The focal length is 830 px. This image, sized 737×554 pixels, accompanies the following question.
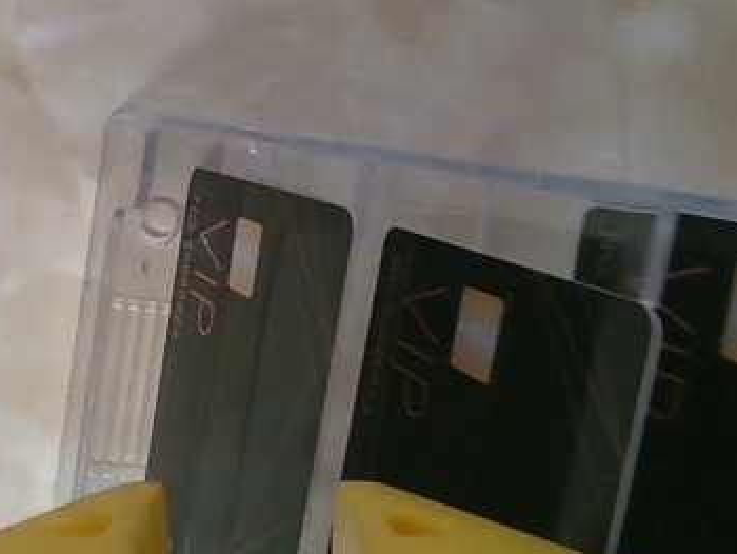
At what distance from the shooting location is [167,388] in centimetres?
14.4

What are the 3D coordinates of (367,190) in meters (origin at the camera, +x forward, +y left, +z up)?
(0.156, 0.000, 0.016)

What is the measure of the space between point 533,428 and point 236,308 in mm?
52

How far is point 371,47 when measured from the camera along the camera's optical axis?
0.151 meters

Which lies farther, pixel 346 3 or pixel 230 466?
pixel 346 3

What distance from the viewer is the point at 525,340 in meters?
0.097

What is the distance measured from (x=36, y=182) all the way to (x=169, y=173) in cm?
2.3

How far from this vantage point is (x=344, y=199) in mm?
155

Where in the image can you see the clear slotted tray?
[125,327]

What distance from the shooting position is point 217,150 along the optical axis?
0.478 ft

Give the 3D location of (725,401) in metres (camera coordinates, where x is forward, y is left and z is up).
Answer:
(0.090, -0.035, -0.012)

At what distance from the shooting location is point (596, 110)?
0.168 m

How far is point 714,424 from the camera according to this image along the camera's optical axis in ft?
0.297

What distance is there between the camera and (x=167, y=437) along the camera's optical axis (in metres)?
0.142

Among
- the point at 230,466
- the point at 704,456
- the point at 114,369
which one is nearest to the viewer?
the point at 704,456

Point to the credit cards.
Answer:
(500, 390)

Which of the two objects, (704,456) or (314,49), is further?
(314,49)

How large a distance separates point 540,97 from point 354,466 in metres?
0.086

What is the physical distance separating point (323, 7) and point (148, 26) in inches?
1.25
